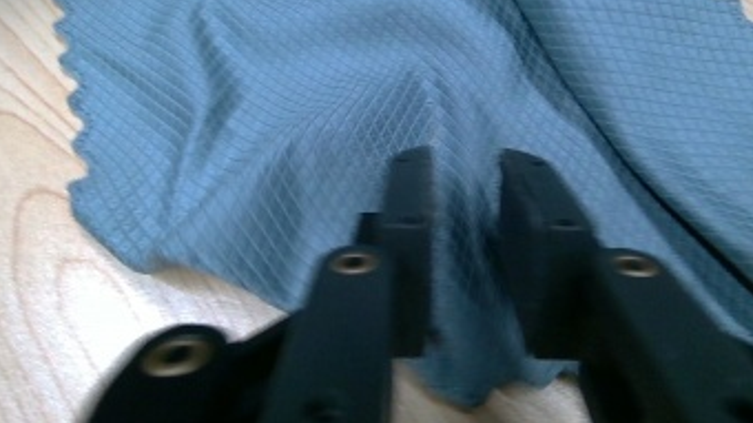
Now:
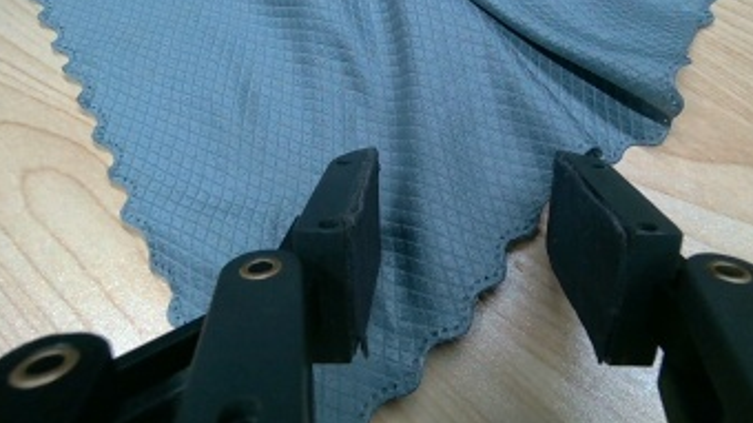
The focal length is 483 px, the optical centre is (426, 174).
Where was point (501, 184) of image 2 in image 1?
hidden
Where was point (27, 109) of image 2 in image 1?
[71, 177]
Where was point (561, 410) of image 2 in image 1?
out of view
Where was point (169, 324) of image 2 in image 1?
out of view
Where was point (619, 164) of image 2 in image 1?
hidden
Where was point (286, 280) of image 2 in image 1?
on the gripper
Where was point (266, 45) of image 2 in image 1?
[340, 136]
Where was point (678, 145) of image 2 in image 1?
out of view
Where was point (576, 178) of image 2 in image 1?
on the gripper
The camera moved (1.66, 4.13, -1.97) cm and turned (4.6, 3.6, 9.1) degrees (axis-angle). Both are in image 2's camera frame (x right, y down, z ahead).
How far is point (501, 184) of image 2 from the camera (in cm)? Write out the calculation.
Same point in image 1: hidden, so can't triangulate
Depth ≈ 10.2 cm
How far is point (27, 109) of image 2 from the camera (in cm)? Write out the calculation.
Same point in image 1: (71, 177)
Lens distortion: small
With the camera's turn undone = (71, 177) rotated by (-4.6, -3.6, -9.1) degrees = (27, 279)
Parallax in y = 279 - 109 = 170 px
Pixels from centre = 279 - 174 = 105 px
Depth = (focal length * move down - pixels from centre * move ahead) / parallax = (483 * 4.13 - 105 * (-1.97)) / 170 = (1994.79 - (-206.85)) / 170 = 2201.64 / 170 = 13.0 cm
